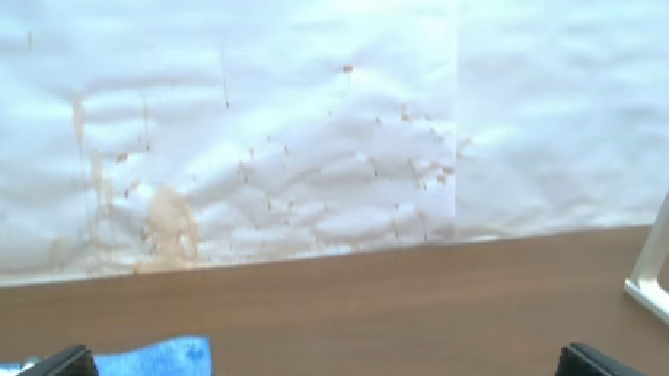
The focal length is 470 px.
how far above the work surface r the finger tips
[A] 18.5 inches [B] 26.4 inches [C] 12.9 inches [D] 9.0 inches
[D]
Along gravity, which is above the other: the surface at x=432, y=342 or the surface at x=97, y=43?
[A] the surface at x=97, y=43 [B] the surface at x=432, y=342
[A]
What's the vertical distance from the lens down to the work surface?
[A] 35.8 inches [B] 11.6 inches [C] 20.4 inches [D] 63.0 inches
[B]
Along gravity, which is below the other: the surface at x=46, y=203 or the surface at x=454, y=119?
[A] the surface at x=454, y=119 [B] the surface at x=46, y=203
[B]
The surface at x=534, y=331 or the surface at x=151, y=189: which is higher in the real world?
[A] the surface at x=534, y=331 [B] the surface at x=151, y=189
[B]
